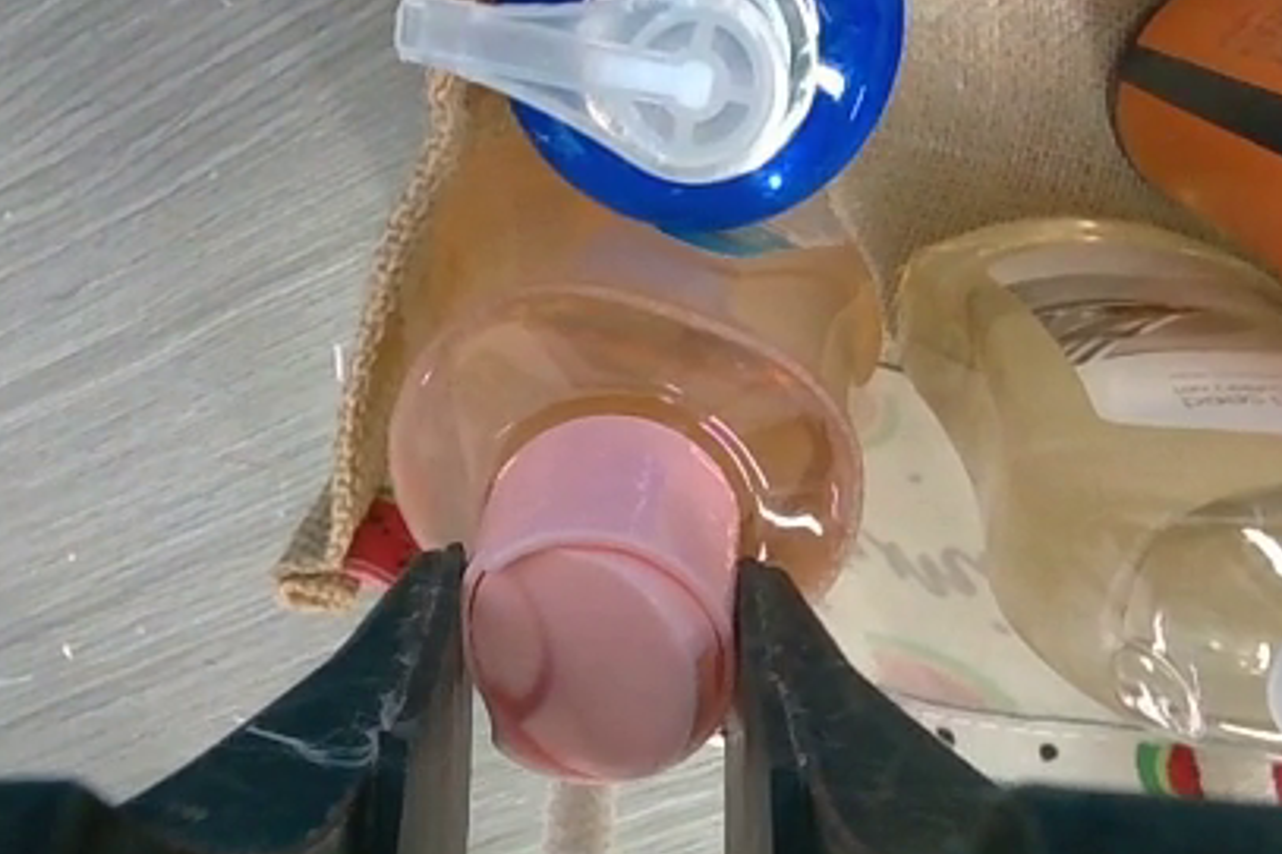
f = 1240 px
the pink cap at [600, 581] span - 4.0 cm.
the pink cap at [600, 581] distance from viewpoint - 12.2 cm.
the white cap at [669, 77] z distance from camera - 12.4 cm.
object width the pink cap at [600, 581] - 2.7 cm.
